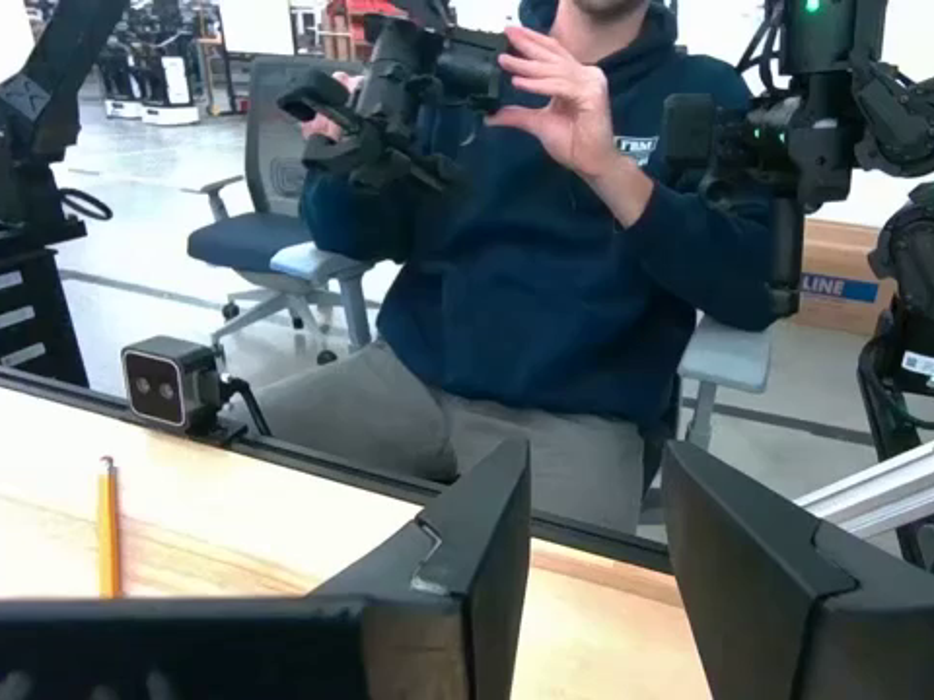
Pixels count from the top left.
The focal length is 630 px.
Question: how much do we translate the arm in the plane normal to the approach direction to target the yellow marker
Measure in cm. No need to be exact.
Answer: Left by 26 cm; down by 14 cm.

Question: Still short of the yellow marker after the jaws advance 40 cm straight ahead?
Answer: No.

